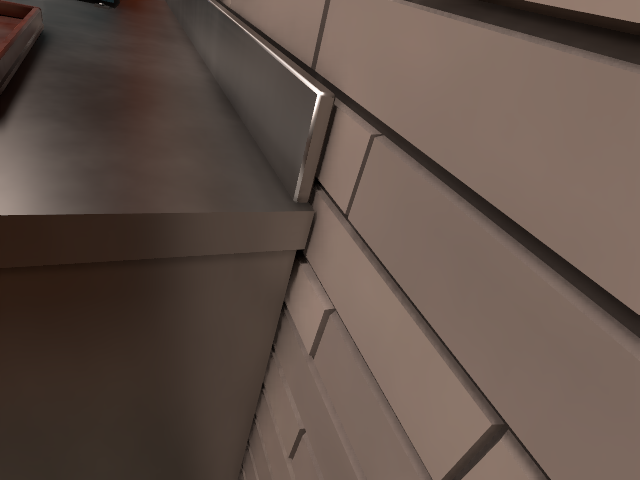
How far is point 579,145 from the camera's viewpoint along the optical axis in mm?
114

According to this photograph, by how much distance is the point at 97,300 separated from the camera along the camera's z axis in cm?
25.8

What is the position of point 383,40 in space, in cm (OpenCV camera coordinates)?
(3.3, -10.4, 19.6)

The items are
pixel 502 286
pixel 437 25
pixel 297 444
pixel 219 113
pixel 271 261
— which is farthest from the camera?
pixel 219 113

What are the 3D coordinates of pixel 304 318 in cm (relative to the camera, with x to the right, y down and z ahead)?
(-1.2, 6.3, 30.1)

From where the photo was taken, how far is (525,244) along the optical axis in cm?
13.7

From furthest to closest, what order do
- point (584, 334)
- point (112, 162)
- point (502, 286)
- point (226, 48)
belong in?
point (226, 48), point (112, 162), point (502, 286), point (584, 334)

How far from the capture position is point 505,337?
0.138 meters

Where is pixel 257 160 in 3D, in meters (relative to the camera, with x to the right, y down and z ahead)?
(-0.053, -0.068, 0.319)

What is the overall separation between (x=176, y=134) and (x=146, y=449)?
323 mm

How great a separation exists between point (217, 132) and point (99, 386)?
0.787 feet

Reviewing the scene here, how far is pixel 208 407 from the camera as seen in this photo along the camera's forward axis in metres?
0.391

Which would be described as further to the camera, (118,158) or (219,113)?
(219,113)

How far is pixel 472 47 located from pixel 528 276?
0.090 m

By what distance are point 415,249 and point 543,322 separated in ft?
0.216

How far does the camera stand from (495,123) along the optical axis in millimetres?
139

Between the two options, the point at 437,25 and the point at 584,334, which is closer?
the point at 584,334

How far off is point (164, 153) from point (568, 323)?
0.911ft

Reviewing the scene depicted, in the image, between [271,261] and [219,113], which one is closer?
[271,261]

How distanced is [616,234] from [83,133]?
12.88 inches

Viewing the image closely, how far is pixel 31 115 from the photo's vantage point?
0.944 ft

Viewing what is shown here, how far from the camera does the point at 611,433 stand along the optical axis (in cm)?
10.9

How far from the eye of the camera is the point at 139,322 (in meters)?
0.285
